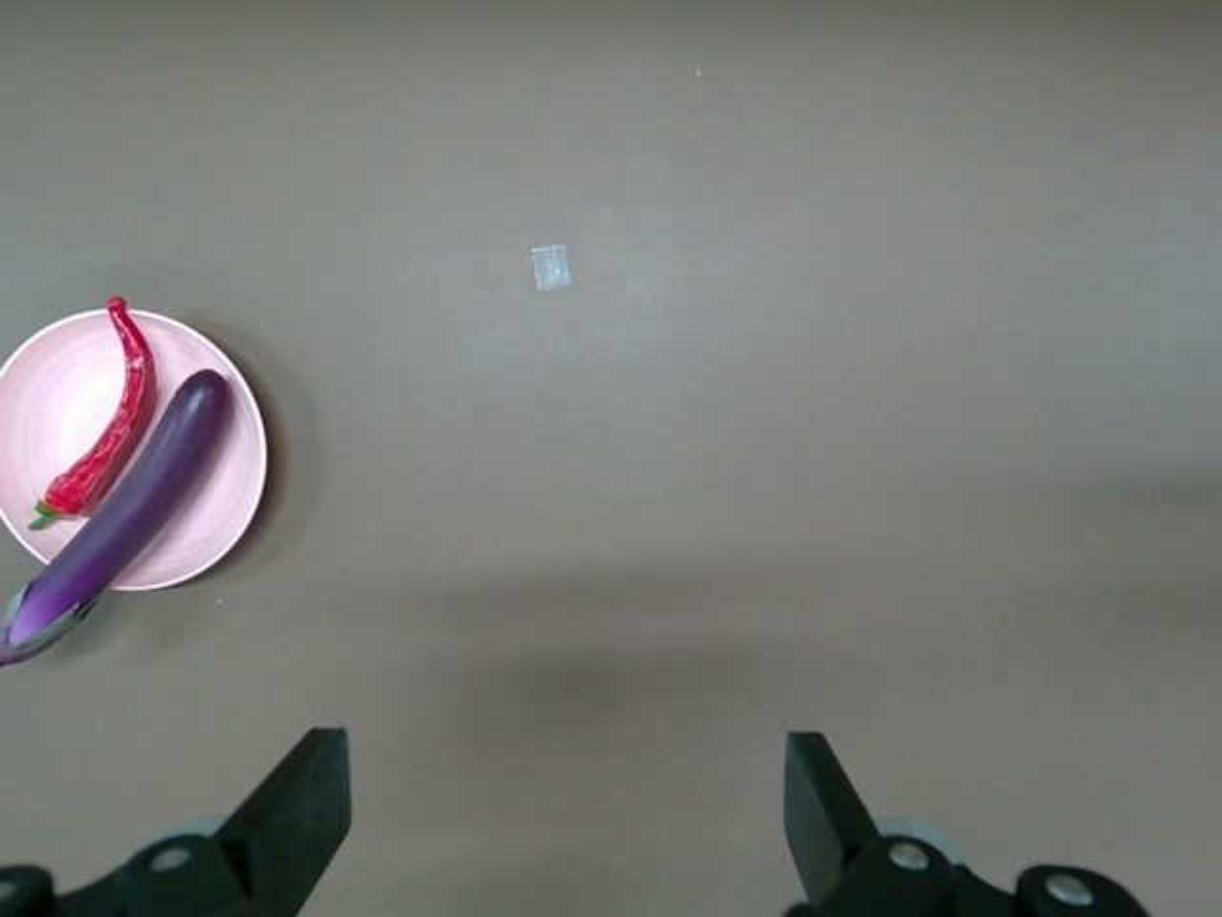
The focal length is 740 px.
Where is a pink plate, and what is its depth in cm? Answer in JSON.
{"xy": [62, 383], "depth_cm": 53.0}
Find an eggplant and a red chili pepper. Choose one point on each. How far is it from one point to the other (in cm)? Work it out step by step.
Eggplant: pixel (180, 449), depth ≈ 50.9 cm
Red chili pepper: pixel (83, 486), depth ≈ 51.4 cm
Difference in the image plane ≈ 7.6 cm
Depth difference = 51.4 − 50.9 = 0.5 cm
Total distance = √(difference in the image plane² + depth difference²) = √(7.6² + 0.5²) = 7.6 cm
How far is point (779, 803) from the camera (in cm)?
56.4
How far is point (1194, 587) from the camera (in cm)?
55.3
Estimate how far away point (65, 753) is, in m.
0.559
